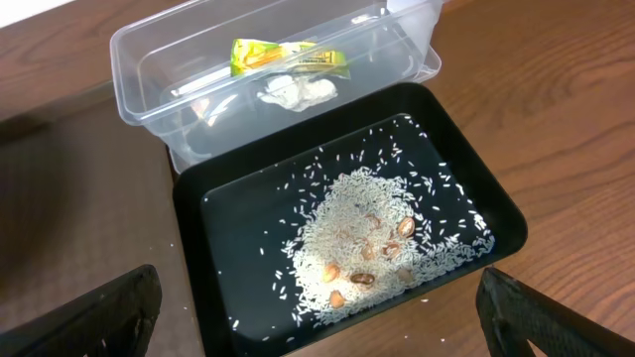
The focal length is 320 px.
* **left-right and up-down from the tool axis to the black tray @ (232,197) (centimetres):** 9 to the left; 9 down
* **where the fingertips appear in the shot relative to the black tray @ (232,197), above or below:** below
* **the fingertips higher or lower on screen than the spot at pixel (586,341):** higher
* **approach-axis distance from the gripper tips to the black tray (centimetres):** 22
